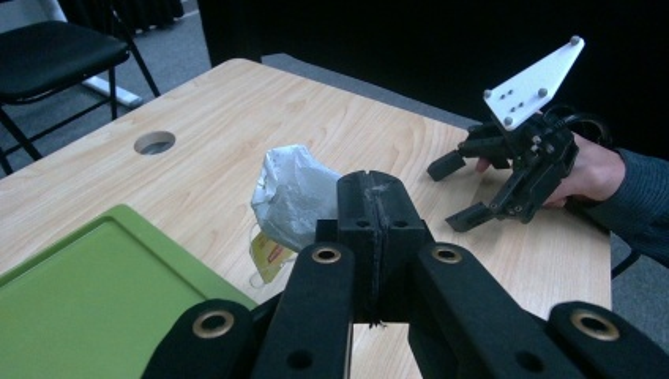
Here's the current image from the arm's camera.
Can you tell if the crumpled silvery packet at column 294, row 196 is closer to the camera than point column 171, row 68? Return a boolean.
true
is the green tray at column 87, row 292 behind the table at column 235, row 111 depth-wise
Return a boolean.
false
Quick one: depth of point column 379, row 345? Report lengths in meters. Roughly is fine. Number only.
0.27
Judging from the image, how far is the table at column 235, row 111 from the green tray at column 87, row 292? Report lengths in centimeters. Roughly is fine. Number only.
38
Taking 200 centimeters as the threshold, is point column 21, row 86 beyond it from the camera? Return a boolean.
false
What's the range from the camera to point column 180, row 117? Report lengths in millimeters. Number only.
483
